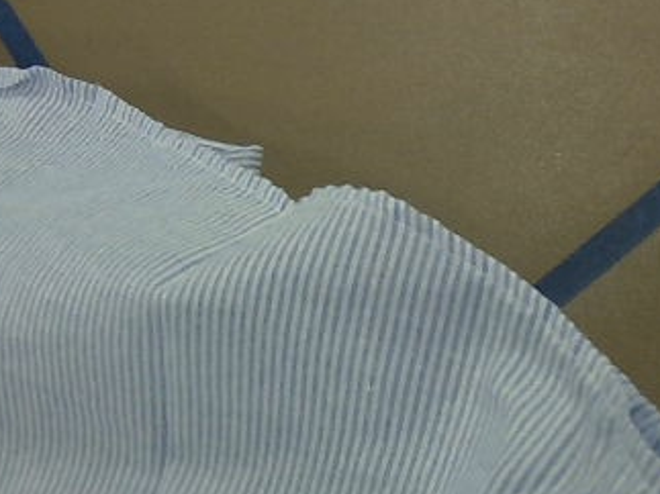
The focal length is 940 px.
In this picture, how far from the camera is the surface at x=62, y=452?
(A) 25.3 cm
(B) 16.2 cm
(A)

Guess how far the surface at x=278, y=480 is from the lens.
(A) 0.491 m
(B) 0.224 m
(B)

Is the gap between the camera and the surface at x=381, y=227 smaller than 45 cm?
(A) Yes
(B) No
(A)

